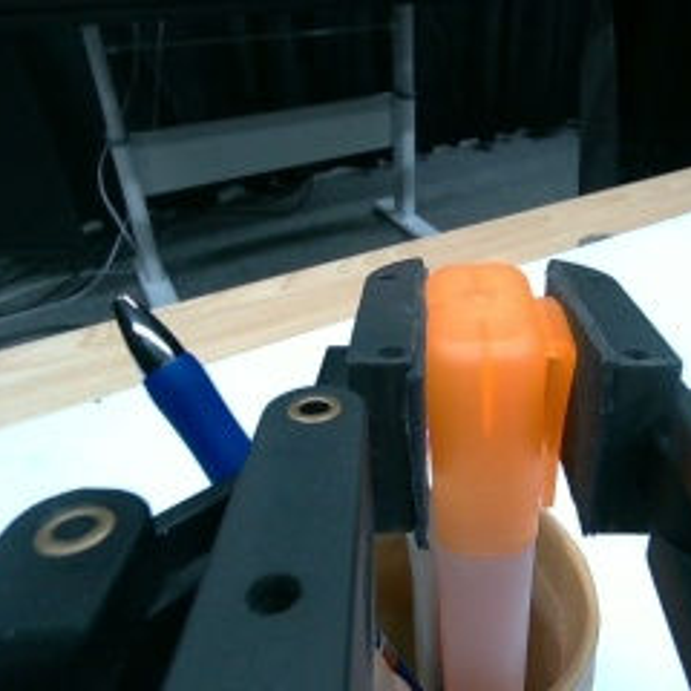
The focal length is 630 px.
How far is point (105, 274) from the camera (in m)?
1.72
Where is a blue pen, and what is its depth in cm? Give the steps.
Location: (179, 384)
Endpoints: (154, 401), (201, 369)
Size in the image = √((201 - 154)² + (401 - 369)²) = 57 px
Physical size ≈ 1.0 cm
Depth = focal length · physical size / size in the image = 630 · 1.0 / 57 = 11.1 cm
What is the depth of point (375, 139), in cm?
180.4
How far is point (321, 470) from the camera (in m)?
0.07
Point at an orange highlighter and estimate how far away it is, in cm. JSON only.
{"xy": [502, 349], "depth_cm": 8.8}
